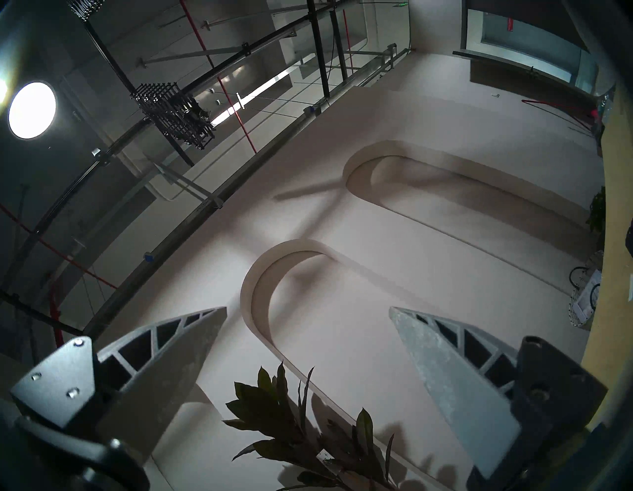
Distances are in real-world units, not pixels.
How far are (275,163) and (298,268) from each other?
3.864 ft

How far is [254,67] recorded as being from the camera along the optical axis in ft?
14.04

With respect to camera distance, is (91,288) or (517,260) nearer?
(517,260)

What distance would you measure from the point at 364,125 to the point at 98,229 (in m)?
3.76

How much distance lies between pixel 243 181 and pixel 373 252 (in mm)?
1608

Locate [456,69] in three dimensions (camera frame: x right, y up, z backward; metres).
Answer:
(2.082, 2.495, -2.959)

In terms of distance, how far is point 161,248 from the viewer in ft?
7.10

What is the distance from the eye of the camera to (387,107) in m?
2.49

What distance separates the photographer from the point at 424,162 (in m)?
2.16

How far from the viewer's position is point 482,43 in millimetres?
3736

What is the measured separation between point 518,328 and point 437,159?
59.75 inches

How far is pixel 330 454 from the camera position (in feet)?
3.26

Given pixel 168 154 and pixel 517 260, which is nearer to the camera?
pixel 517 260

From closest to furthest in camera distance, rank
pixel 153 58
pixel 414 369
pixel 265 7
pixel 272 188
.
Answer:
pixel 414 369, pixel 272 188, pixel 153 58, pixel 265 7

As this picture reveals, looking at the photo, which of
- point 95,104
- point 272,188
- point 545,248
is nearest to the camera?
point 545,248

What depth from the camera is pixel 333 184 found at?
2.07m

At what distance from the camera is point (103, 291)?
3258 mm

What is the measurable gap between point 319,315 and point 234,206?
4.269 ft

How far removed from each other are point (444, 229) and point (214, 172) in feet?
12.21

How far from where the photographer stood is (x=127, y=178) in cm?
314.4

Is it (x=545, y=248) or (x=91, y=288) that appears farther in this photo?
(x=91, y=288)

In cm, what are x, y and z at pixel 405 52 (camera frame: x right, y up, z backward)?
(155.8, 316.1, -350.7)

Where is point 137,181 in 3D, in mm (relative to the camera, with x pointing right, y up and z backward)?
(-2567, 912, -3271)
